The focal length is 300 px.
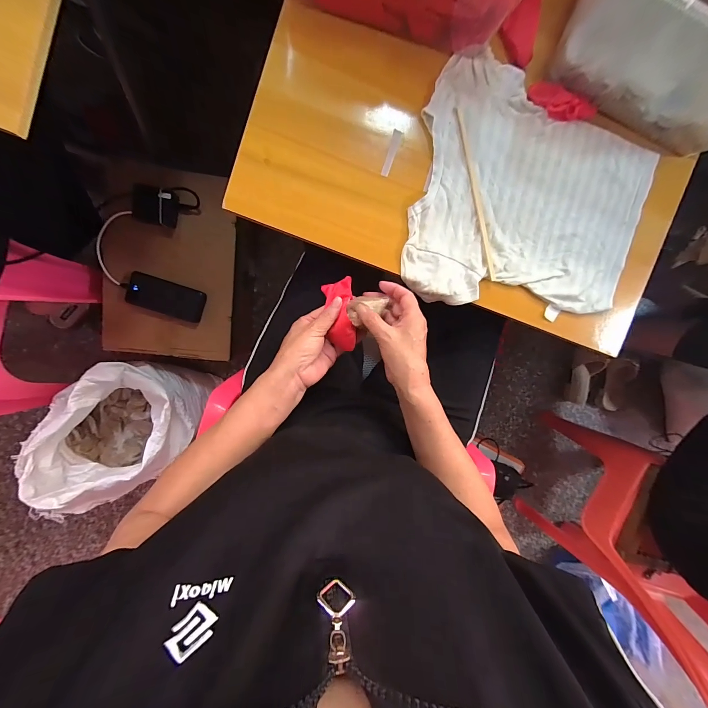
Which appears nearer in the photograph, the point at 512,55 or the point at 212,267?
the point at 512,55

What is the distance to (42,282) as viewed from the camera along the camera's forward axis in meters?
0.612

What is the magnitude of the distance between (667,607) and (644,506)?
0.284m

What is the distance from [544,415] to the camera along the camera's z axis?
3.221 ft

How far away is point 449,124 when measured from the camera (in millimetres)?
391

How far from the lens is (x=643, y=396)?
103.6cm

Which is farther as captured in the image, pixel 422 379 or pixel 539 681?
pixel 422 379

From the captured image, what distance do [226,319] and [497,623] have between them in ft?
2.302

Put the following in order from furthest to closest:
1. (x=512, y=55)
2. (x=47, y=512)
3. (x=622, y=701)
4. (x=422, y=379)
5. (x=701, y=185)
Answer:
(x=701, y=185) → (x=47, y=512) → (x=512, y=55) → (x=422, y=379) → (x=622, y=701)

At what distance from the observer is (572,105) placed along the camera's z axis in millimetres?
391

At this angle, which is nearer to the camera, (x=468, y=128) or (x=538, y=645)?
(x=538, y=645)

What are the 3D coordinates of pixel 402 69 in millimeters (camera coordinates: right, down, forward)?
(63, -373, 392)

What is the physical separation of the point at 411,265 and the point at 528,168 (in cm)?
20.8

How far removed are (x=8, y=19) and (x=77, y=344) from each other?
74.6cm

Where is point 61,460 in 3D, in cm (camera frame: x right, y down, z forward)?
(-65.5, 24.0, 67.1)

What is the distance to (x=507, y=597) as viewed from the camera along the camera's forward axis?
192 millimetres

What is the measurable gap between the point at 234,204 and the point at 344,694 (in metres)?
0.451

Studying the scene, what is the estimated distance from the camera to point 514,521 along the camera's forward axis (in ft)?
3.306

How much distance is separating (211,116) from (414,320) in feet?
2.611

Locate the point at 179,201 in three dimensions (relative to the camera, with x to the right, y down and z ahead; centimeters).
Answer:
(-38.2, -33.4, 65.5)

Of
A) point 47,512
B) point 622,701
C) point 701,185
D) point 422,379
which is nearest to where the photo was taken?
point 622,701

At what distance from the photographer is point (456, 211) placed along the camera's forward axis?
0.405 metres

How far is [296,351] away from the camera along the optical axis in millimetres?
365
